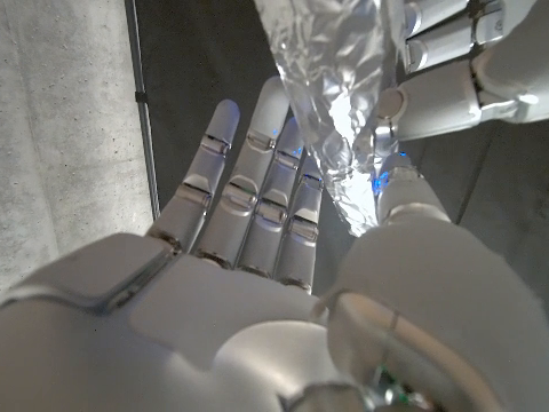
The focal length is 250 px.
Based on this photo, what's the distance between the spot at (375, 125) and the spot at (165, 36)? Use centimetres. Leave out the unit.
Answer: 65.4
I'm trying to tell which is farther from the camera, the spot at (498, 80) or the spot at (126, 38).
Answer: spot at (126, 38)
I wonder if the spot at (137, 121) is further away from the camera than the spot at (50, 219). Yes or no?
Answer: yes
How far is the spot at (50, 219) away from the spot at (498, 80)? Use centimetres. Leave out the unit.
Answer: 83.0
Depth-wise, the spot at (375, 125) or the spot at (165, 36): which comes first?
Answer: spot at (375, 125)
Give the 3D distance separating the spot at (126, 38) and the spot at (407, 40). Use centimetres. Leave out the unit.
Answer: 76.1
